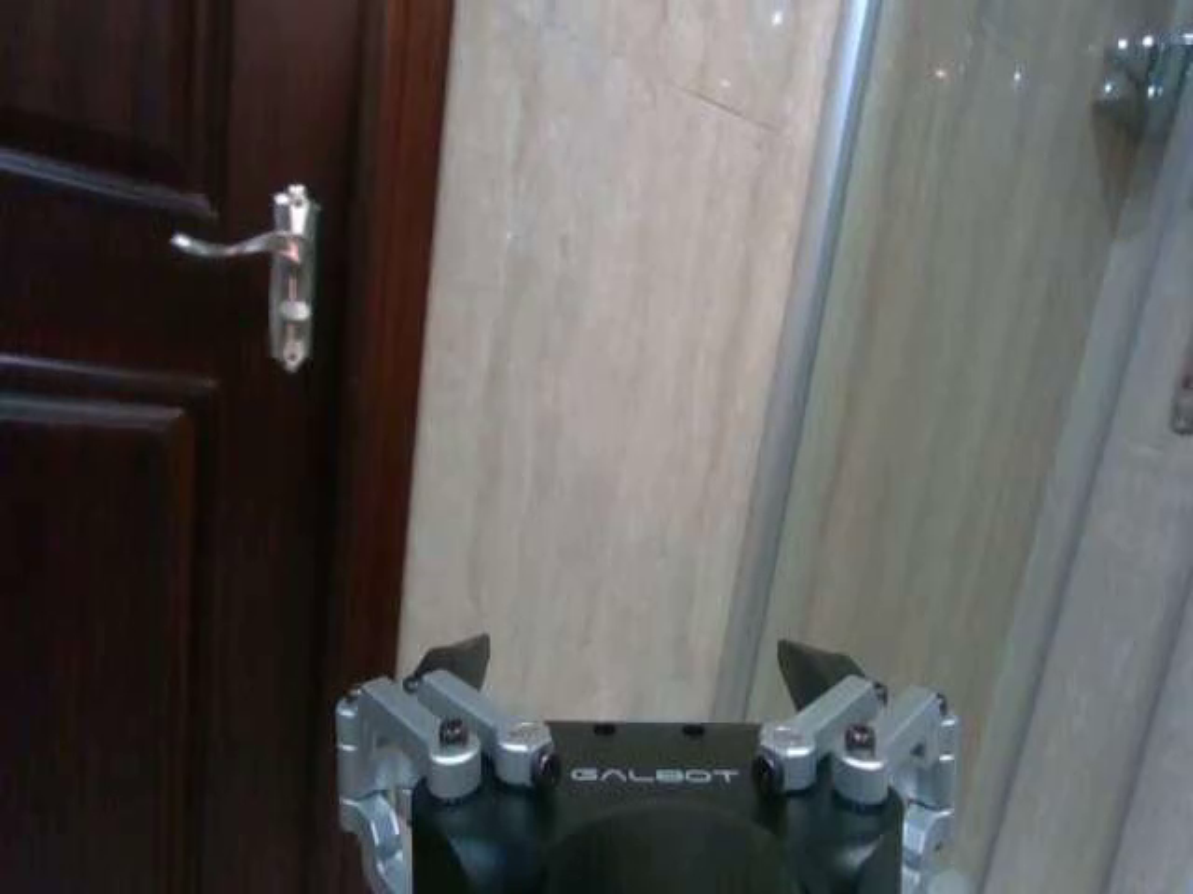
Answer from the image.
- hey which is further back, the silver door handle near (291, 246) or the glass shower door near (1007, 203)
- The glass shower door
